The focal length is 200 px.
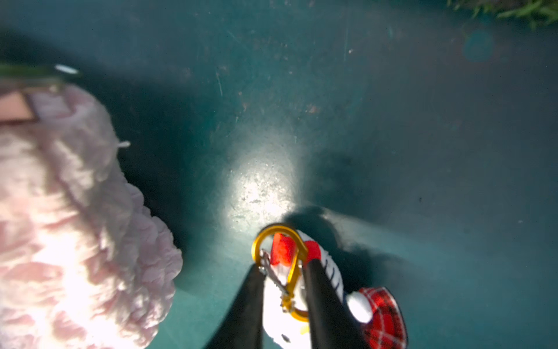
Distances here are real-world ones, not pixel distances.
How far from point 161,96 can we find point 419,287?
0.205 meters

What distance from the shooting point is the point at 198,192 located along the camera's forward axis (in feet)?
0.478

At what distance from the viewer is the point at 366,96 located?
10.6cm

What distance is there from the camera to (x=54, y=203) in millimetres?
66

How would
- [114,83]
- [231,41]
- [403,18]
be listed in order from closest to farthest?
1. [403,18]
2. [231,41]
3. [114,83]

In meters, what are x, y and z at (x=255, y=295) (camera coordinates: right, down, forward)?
(-0.009, 0.049, 0.079)

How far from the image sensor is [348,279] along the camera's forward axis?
0.134 metres

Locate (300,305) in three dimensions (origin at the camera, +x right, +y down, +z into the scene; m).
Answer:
(0.011, 0.065, 0.098)

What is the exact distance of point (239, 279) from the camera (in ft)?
0.512

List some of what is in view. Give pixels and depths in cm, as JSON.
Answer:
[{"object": "red-black dress", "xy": [384, 317], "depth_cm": 11.0}]

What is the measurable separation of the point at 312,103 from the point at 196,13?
85mm

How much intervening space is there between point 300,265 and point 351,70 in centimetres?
9.9

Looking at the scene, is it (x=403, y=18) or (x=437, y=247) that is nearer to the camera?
(x=403, y=18)

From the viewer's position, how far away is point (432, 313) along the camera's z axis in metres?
0.125

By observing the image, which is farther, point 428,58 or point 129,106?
point 129,106

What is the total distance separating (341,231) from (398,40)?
10.4cm

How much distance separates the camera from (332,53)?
0.105 metres

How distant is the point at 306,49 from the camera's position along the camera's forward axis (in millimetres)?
108
